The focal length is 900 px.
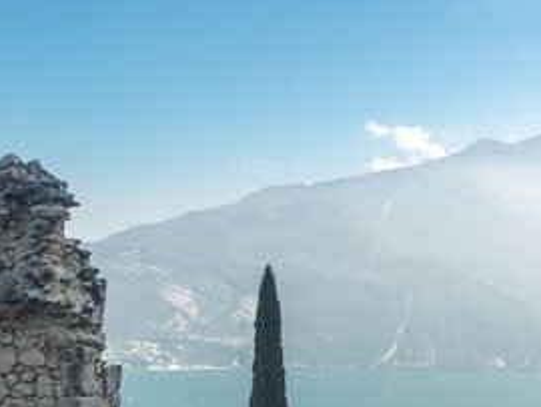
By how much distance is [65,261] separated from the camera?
43.0 feet

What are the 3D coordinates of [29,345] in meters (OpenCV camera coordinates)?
(-3.39, 2.00, 12.53)

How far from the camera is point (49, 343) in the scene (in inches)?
494

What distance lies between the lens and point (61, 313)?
12.5 meters

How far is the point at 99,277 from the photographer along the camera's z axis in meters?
13.6

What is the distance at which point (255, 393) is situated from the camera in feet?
65.6

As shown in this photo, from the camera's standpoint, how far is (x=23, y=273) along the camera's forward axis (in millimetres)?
12562

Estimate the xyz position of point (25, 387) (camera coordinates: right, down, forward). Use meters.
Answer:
(-3.43, 2.58, 12.44)

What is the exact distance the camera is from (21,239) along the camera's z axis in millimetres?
12878

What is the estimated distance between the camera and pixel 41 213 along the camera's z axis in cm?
1282

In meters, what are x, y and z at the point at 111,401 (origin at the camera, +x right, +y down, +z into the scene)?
(-2.35, 2.93, 13.15)

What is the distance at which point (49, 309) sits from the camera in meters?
12.4
